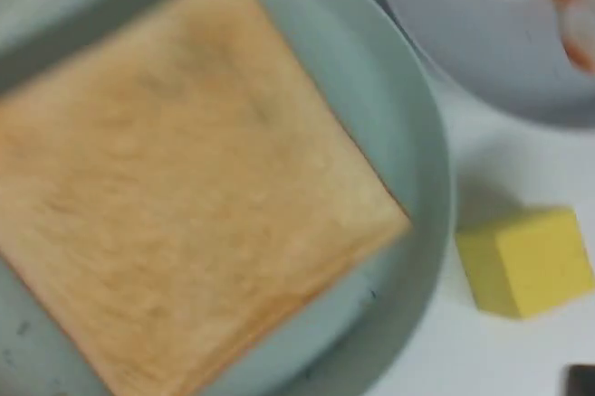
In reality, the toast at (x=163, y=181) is 0.114 m wide.
